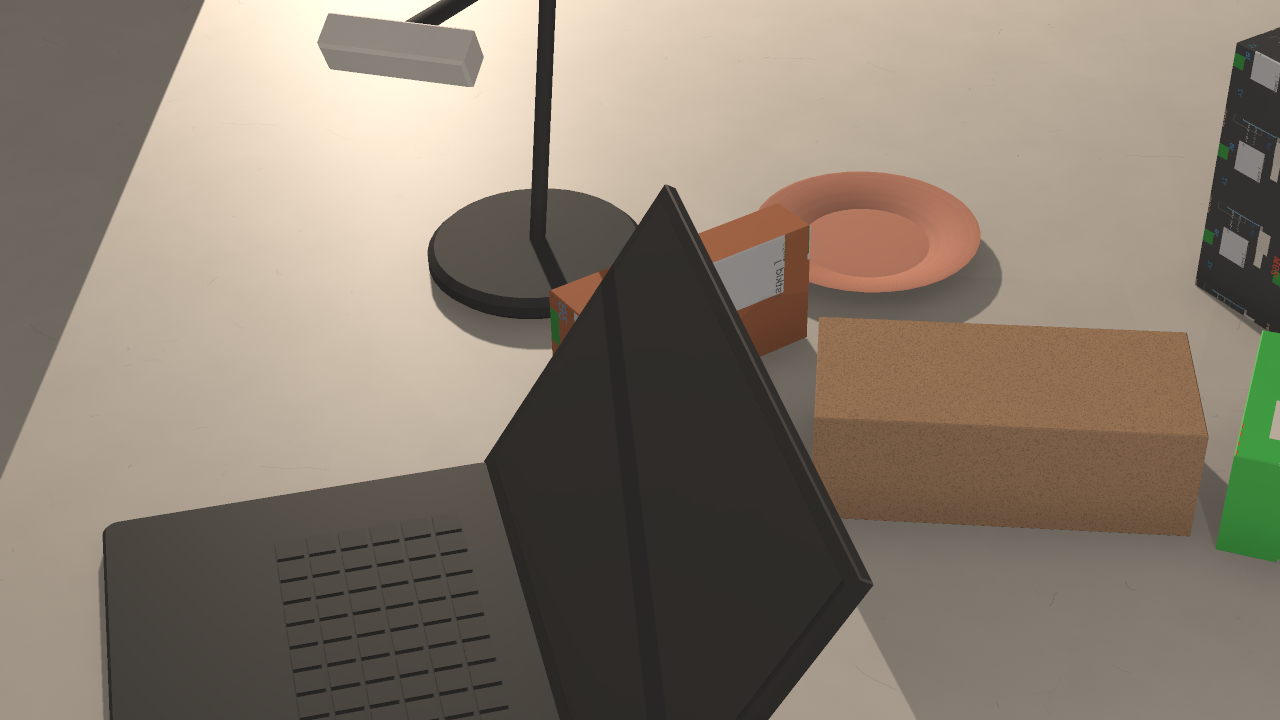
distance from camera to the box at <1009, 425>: 1.18 meters
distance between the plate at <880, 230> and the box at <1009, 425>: 0.34 meters
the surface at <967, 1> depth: 1.81 meters
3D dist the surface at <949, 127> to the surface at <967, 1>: 0.23 meters
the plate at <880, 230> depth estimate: 1.49 meters
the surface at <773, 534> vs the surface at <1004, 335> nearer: the surface at <773, 534>
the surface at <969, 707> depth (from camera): 1.10 meters
